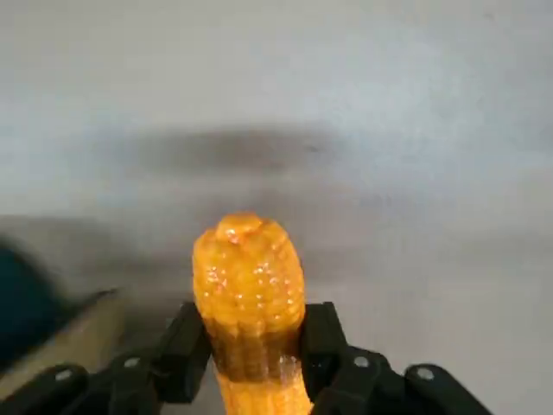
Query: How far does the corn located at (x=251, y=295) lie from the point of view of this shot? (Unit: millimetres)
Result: about 113 mm
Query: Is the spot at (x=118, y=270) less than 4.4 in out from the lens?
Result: no
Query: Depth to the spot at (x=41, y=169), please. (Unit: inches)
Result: about 9.9 in
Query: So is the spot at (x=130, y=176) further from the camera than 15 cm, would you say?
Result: yes
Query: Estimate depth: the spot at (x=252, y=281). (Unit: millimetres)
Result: about 112 mm
